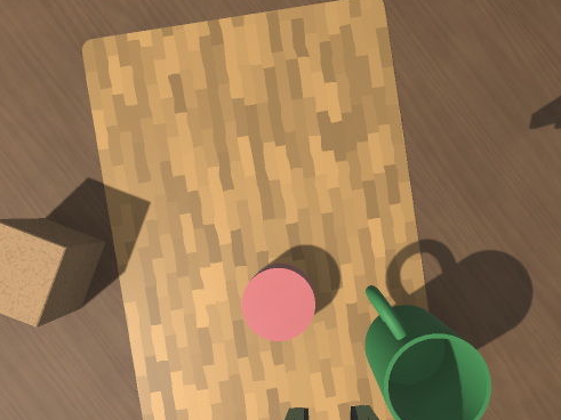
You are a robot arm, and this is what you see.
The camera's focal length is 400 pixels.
depth at the box seen at (33,269): 0.307m.
the cylinder seen at (279,303) depth: 0.326m.
the mug seen at (426,371) to the cylinder seen at (279,303) straight line: 0.147m.
closer: the surface at (376,347) or the surface at (235,16): The surface at (376,347).
